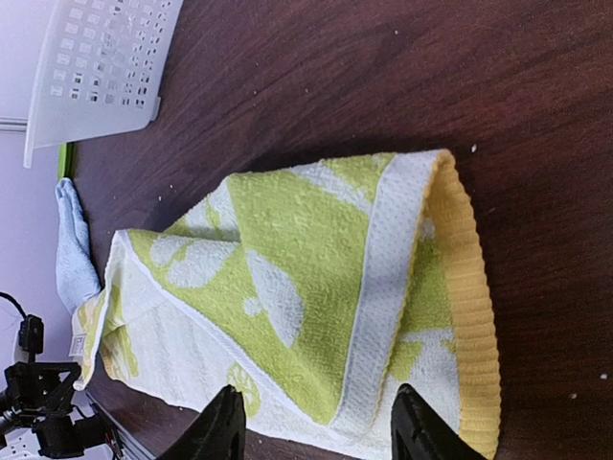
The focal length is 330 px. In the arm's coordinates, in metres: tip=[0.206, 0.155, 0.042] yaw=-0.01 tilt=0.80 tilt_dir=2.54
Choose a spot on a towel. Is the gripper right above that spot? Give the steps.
Towel: pixel (318, 287)
Spot straight below the gripper: (354, 378)
Offset right in the image ~ -0.012 m
Offset up in the image ~ 0.034 m
Image right, in the arm's axes = (cos(yaw), sin(yaw)) = (cos(-0.01), sin(-0.01)) = (1.000, -0.010)
Image up, in the arm's axes = (-sin(yaw), cos(yaw)) = (0.010, 1.000)
Move = offset right * image right + offset up * image up = -0.012 * (1.000, -0.010) + 0.034 * (0.010, 1.000) = (-0.012, 0.034) m
Target = tip + move = (0.206, 0.155) + (-0.012, 0.034) = (0.194, 0.189) m
Length of the move = sqrt((-0.012)**2 + 0.034**2) = 0.036 m
Lined up (within 0.02 m)? 0.036 >= 0.02, so no
